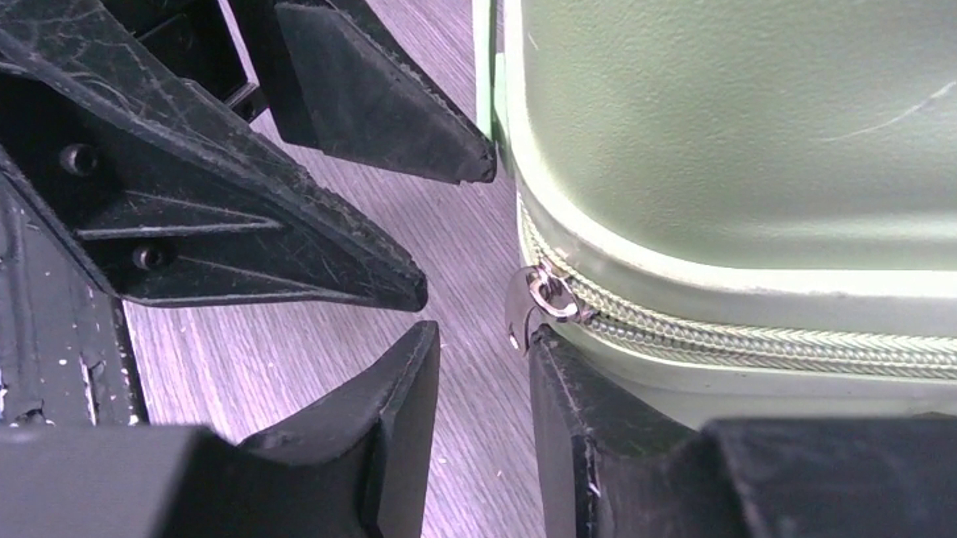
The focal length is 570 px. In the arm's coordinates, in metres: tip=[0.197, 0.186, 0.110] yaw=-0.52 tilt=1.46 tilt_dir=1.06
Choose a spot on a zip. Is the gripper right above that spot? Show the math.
Zip: at (551, 292)
Going straight down, the gripper lands at: (506, 443)
Gap right in the image ~ 0.018 m
Gap up in the image ~ -0.007 m (measured in the arm's xy plane; from this camera angle, the point appears above the landing spot)
Image right, in the arm's axes = (cos(yaw), sin(yaw)) = (cos(-0.52), sin(-0.52)) = (0.868, -0.497)
Image up, in the arm's axes = (-sin(yaw), cos(yaw)) = (0.497, 0.868)
Move = gap right * image right + gap up * image up = 0.018 * (0.868, -0.497) + (-0.007) * (0.497, 0.868) = (0.012, -0.015) m
Goal = tip + move = (0.197, 0.186) + (0.012, -0.015) = (0.209, 0.171) m
Length of the move = sqrt(0.012**2 + (-0.015)**2) = 0.019 m
Lined up (within 0.02 m)? 0.019 < 0.02, so yes
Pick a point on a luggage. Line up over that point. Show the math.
Luggage: at (769, 108)
Going straight down, the gripper lands at: (506, 443)
Gap right in the image ~ 0.045 m
Gap up in the image ~ -0.011 m (measured in the arm's xy plane; from this camera angle, the point appears above the landing spot)
Image right, in the arm's axes = (cos(yaw), sin(yaw)) = (cos(-0.52), sin(-0.52)) = (0.868, -0.497)
Image up, in the arm's axes = (-sin(yaw), cos(yaw)) = (0.497, 0.868)
Move = gap right * image right + gap up * image up = 0.045 * (0.868, -0.497) + (-0.011) * (0.497, 0.868) = (0.034, -0.032) m
Goal = tip + move = (0.197, 0.186) + (0.034, -0.032) = (0.231, 0.154) m
Length of the move = sqrt(0.034**2 + (-0.032)**2) = 0.047 m
Lined up already (within 0.02 m)? 0.047 >= 0.02, so no
